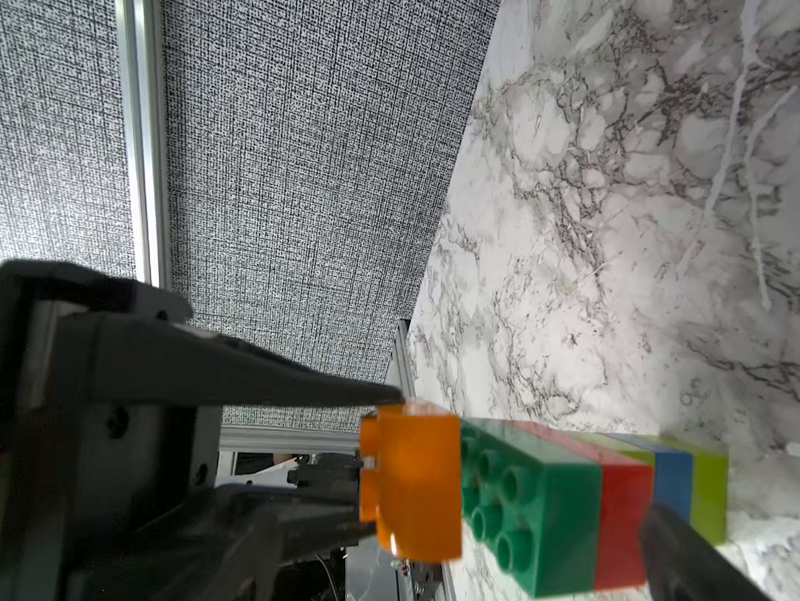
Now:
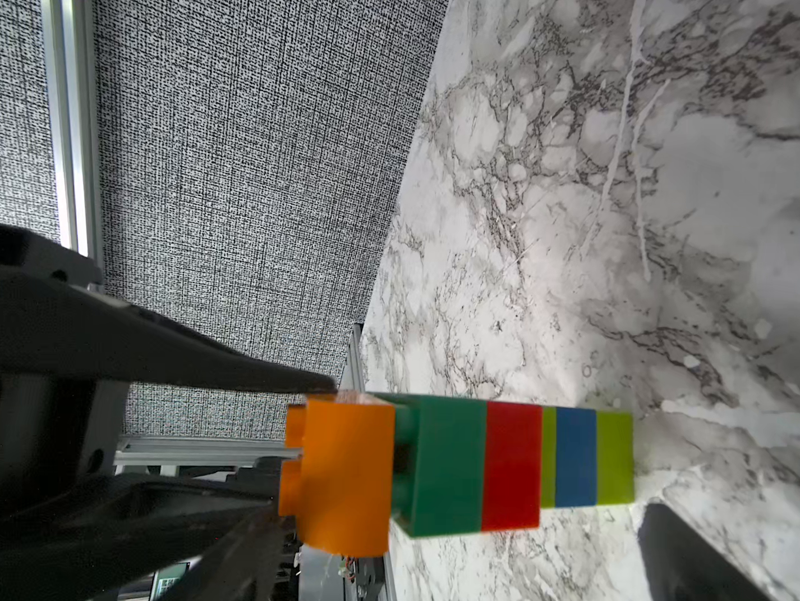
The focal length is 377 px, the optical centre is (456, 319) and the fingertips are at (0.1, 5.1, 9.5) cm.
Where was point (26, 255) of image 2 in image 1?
[136, 303]
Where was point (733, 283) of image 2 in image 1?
out of view
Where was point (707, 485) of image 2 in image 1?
out of view
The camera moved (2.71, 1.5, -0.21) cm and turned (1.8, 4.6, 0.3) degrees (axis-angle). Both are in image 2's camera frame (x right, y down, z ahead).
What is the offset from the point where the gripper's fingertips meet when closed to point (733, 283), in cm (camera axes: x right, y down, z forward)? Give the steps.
Match in image 1: out of view, so can't triangulate
Depth by eye ≈ 12.2 cm
Right of the camera = (x - centre x) · depth / focal length = (733 - 456) · 12.2 / 377 = 9.0 cm
Down from the camera = (y - centre y) · depth / focal length = (283 - 319) · 12.2 / 377 = -1.2 cm
From the fingertips = (right, down, depth) - fingertips = (9.0, -1.2, 12.2) - (0.1, 5.1, 9.5) = (8.9, -6.3, 2.7) cm
Between the fingers? no
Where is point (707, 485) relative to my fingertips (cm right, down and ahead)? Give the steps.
Match in image 1: out of view, so can't triangulate
Depth by eye ≈ 12.1 cm
Right of the camera ≈ 8.1 cm
Down from the camera ≈ 5.0 cm
From the fingertips = (right, down, depth) - fingertips = (8.1, 5.0, 12.1) - (0.1, 5.1, 9.5) = (8.0, -0.1, 2.6) cm
Between the fingers? no
